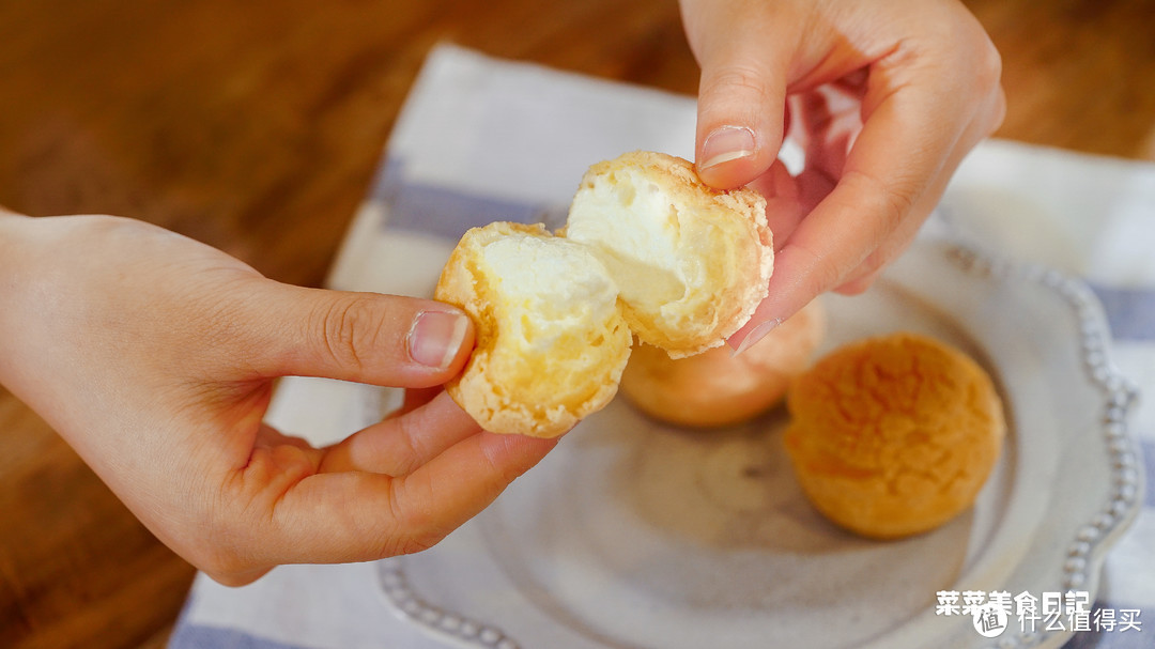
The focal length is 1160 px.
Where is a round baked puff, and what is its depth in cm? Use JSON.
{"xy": [534, 329], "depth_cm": 28.5}
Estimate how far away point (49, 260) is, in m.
0.330
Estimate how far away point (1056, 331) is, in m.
0.418
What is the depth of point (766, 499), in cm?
40.9
